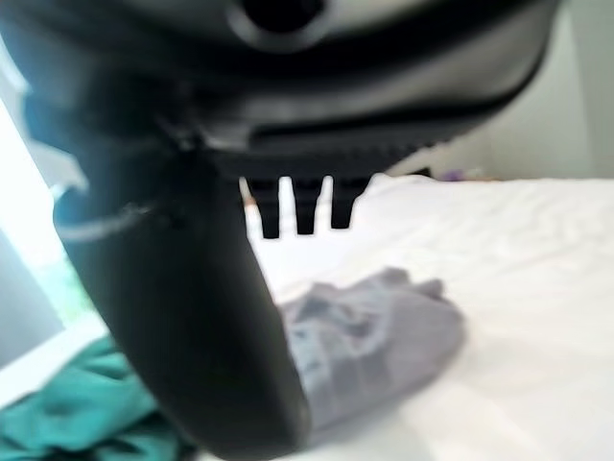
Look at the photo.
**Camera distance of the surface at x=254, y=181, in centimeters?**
The depth is 10.0 centimeters.

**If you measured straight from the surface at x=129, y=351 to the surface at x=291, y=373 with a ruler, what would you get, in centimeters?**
About 4.7 centimeters.

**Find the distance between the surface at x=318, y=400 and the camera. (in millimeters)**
Roughly 195 millimeters.

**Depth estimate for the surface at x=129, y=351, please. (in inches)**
About 2.8 inches from the camera.

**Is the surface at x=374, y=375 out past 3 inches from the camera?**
yes

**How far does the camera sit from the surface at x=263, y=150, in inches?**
2.5 inches, roughly.

